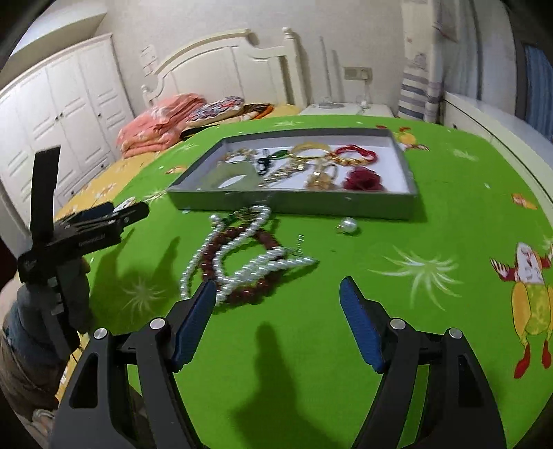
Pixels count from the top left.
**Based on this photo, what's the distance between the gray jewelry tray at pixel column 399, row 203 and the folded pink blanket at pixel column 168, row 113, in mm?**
Around 1504 millimetres.

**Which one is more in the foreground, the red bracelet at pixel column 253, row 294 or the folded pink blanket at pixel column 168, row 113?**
The red bracelet.

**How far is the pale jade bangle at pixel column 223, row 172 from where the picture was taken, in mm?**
Around 296 millimetres.

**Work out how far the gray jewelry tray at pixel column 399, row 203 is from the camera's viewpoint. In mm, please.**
Around 169 millimetres.

